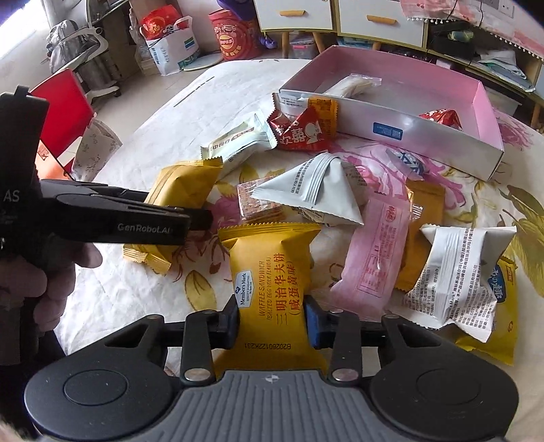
From this vantage point, how far off is the spot near (x=272, y=272)?
129 millimeters
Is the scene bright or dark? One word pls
Bright
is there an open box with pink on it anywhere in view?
Yes, there's an open white and pink box at the back right.
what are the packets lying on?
They're lying on a table with a light floral-patterned covering.
